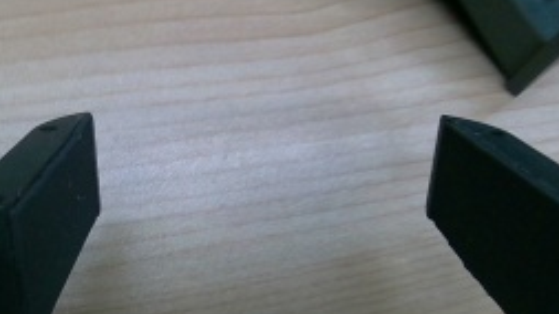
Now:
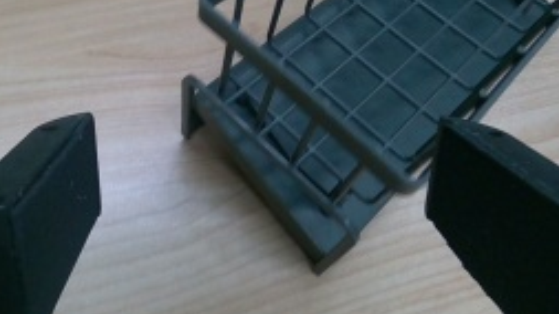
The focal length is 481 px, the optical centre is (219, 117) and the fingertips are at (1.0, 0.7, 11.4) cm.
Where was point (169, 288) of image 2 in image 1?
[289, 85]
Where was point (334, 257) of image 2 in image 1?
[553, 54]
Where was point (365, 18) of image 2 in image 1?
out of view
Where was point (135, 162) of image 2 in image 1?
out of view
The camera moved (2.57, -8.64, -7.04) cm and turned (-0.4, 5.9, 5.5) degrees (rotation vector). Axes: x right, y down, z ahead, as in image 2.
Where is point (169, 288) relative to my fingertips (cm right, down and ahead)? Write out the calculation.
In image 1: (289, 85)
Lens distortion: small
Corrected for the turn = (289, 85) rotated by (0.4, -5.9, -5.5) degrees = (236, 78)
Parallax in y = 78 - 288 = -210 px
Pixels from centre = 78 - 117 = -39 px
Depth = (focal length * move down - pixels from centre * move ahead) / parallax = (481 * (-8.64) - (-39) * (-7.04)) / (-210) = (-4155.84 - 274.56) / (-210) = -4430.4 / (-210) = 21.1 cm
Right of the camera = (x - centre x) * depth / focal length = (169 - 219) * 21.1 / 481 = -2.2 cm
Down from the camera = (y - centre y) * depth / focal length = (288 - 117) * 21.1 / 481 = 7.5 cm
Offset = (right, down, depth) - fingertips = (-2.2, 7.5, 21.1) - (1.0, 0.7, 11.4) = (-3.2, 6.8, 9.7) cm
Between the fingers? no
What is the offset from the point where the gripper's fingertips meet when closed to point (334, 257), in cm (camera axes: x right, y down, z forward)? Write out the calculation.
In image 1: (553, 54)
Lens distortion: small
Corrected for the turn = (553, 54) rotated by (0.4, -5.9, -5.5) degrees = (478, 27)
Parallax in y = 27 - 257 = -230 px
Pixels from centre = 27 - 117 = -90 px
Depth = (focal length * move down - pixels from centre * move ahead) / parallax = (481 * (-8.64) - (-90) * (-7.04)) / (-230) = (-4155.84 - 633.6) / (-230) = -4789.44 / (-230) = 20.8 cm
Right of the camera = (x - centre x) * depth / focal length = (334 - 219) * 20.8 / 481 = 5.0 cm
Down from the camera = (y - centre y) * depth / focal length = (257 - 117) * 20.8 / 481 = 6.1 cm
Offset = (right, down, depth) - fingertips = (5.0, 6.1, 20.8) - (1.0, 0.7, 11.4) = (4.0, 5.4, 9.4) cm
Between the fingers? no
